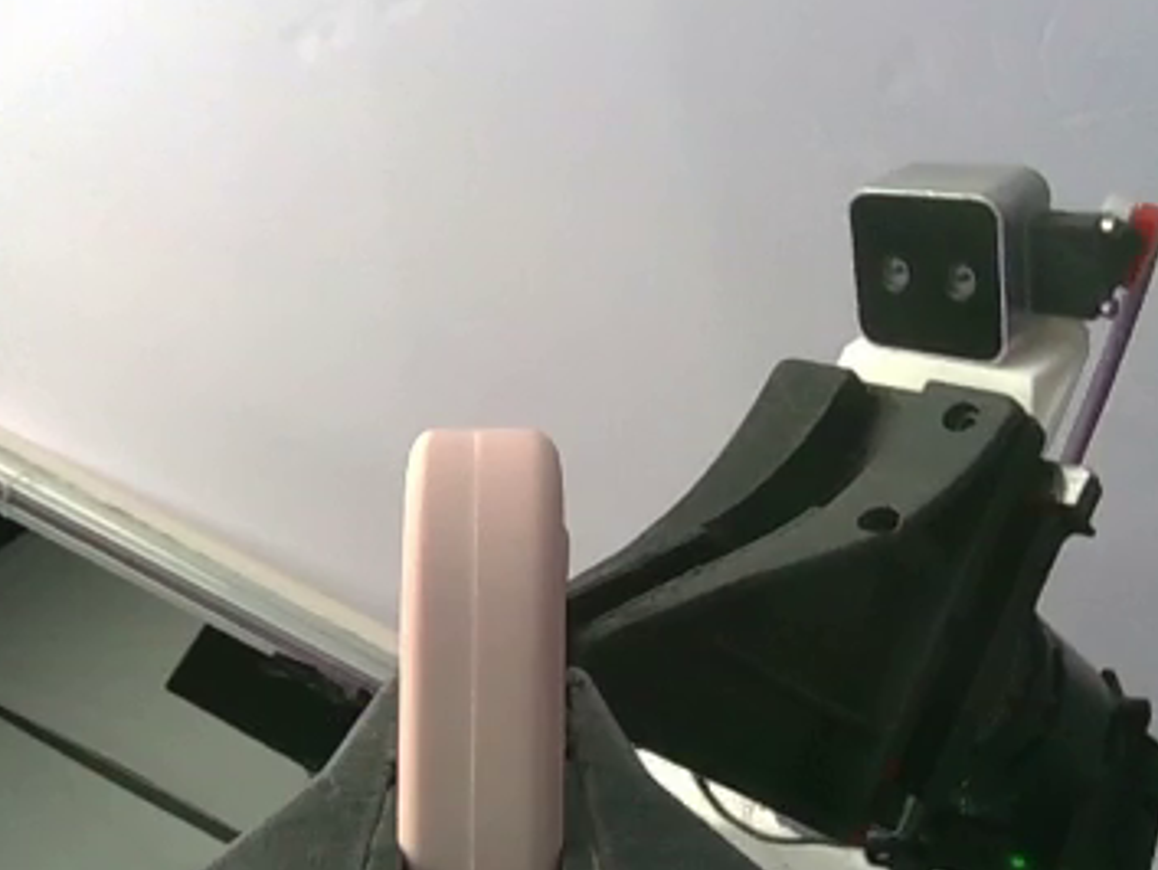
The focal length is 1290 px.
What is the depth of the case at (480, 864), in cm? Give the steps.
Real size ≈ 1.1 cm
Opposite edges: (404, 864), (562, 866)
Apparent size = sqrt((562 - 404)^2 + (866 - 864)^2) = 158 px
Depth = focal length * real size / apparent size = 1290 * 1.1 / 158 = 9.0 cm
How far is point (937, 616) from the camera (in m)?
0.26
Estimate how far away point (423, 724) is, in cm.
9.4
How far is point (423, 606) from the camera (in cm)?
9.5
